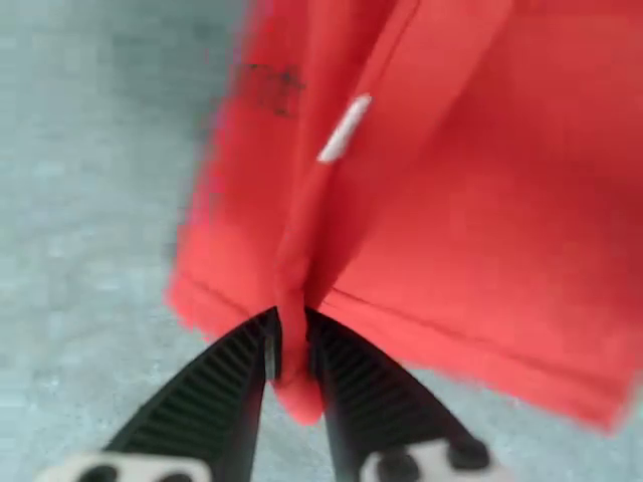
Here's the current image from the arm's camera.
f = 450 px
Is the red shirt at pixel [432, 200] in excess of 7.9 cm from the lens? (Y/N)
Answer:
Y.
Is pixel [513, 70] in excess of 10 cm from the lens? (Y/N)
Answer:
Y.
Is pixel [46, 68] in excess of 13 cm from the lens? (Y/N)
Answer:
Y.
Is pixel [7, 73] in excess of 7 cm from the lens? (Y/N)
Answer:
Y.
Is pixel [208, 291] in excess of 10 cm from the lens? (Y/N)
Answer:
Y.
